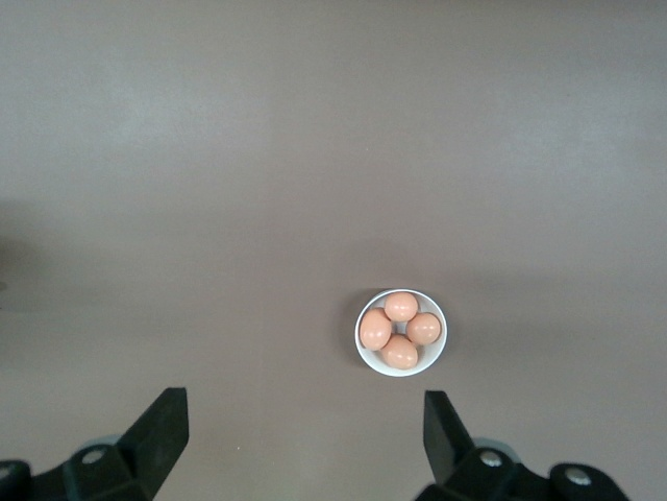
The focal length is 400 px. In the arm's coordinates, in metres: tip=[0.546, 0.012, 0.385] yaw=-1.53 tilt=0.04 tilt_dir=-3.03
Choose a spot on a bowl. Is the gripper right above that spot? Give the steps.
Bowl: pixel (401, 330)
Going straight down, the gripper lands at: (324, 251)
Gap right in the image ≈ 0.102 m
Gap up in the image ≈ -0.104 m
Image right, in the arm's axes = (cos(yaw), sin(yaw)) = (cos(-1.53), sin(-1.53)) = (0.041, -0.999)
Image up, in the arm's axes = (-sin(yaw), cos(yaw)) = (0.999, 0.041)
Move = gap right × image right + gap up × image up = 0.102 × (0.041, -0.999) + (-0.104) × (0.999, 0.041) = (-0.100, -0.106) m
Goal = tip + move = (0.546, 0.012) + (-0.100, -0.106) = (0.446, -0.094) m
Length of the move = √((-0.100)² + (-0.106)²) = 0.146 m
Lined up (within 0.02 m)? 0.146 ≥ 0.02, so no
